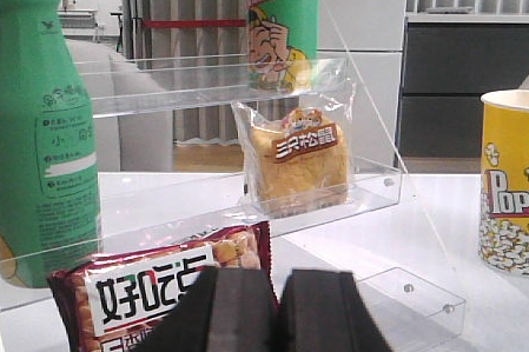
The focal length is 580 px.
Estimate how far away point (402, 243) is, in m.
0.69
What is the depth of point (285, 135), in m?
0.44
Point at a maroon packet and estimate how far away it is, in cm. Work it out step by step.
Location: (113, 298)
Opposite edges: (66, 328), (251, 225)
Apparent size = √((251 - 66)² + (328 - 225)²) = 212 px
Physical size ≈ 13.1 cm
Depth = focal length · physical size / apparent size = 580 · 13.1 / 212 = 35.8 cm
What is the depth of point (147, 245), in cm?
37.6
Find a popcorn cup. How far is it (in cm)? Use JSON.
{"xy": [521, 207], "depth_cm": 57.9}
